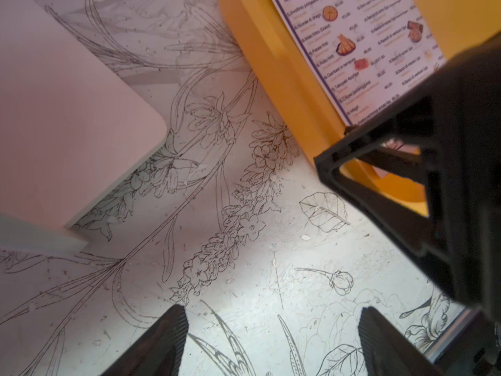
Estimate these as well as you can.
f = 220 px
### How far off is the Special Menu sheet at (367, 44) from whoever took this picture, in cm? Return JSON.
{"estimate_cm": 21.7}

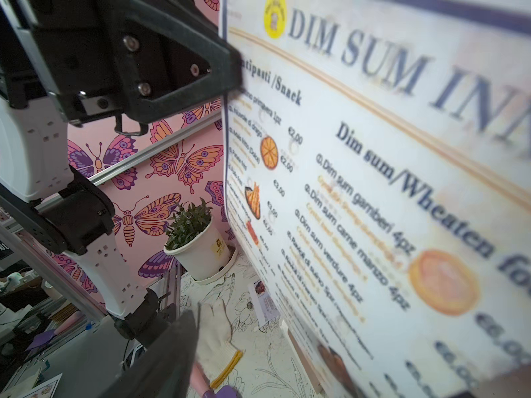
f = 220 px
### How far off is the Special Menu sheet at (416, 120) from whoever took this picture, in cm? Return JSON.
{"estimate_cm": 5.2}

